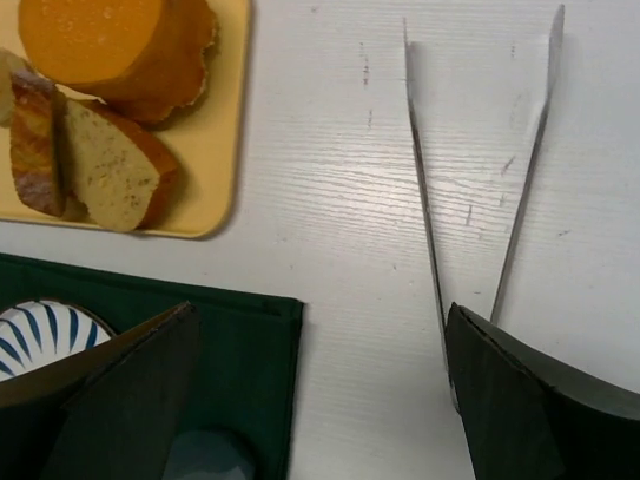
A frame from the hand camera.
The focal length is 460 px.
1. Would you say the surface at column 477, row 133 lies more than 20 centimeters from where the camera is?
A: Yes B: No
A
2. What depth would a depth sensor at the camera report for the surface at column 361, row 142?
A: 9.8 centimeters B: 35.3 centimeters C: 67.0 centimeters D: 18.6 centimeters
B
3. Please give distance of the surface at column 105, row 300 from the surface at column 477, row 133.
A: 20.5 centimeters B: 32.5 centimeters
B
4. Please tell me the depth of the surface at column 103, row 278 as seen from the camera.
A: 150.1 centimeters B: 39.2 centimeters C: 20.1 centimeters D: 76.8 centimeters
B
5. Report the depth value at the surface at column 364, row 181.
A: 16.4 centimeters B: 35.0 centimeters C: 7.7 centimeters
B
